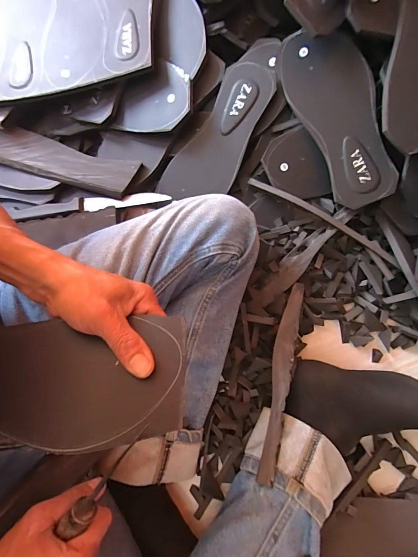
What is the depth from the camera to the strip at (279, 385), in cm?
40.0
